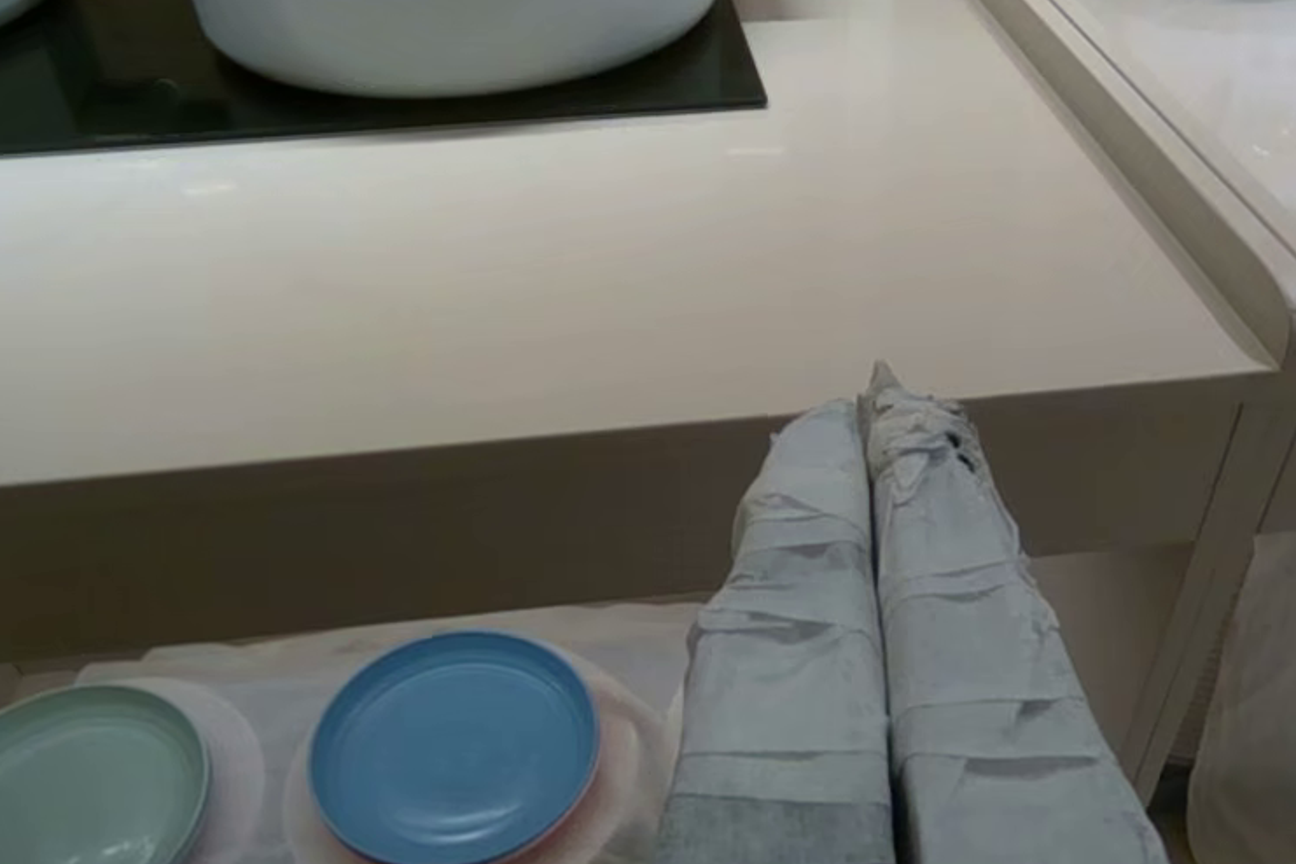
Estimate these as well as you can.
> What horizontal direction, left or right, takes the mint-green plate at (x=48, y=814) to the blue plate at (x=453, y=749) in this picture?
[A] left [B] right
[B]
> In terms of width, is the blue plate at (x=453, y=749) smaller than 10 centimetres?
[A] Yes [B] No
[B]
